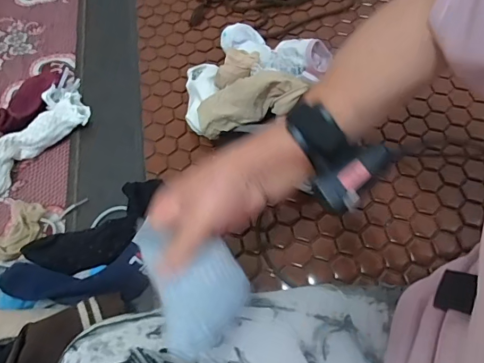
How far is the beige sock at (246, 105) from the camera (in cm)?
56.1
